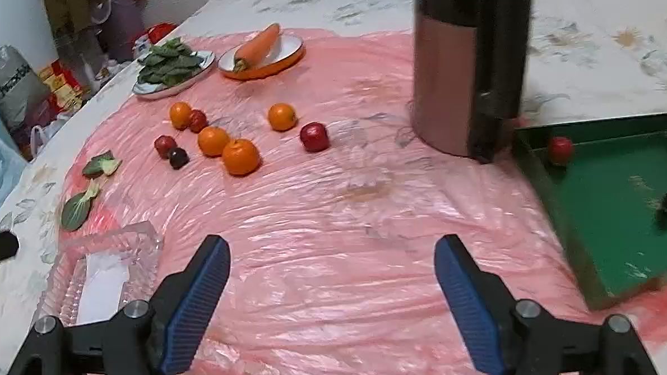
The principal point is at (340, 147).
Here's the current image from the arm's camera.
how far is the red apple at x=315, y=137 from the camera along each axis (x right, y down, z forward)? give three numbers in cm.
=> (-2.0, -1.2, 39.7)
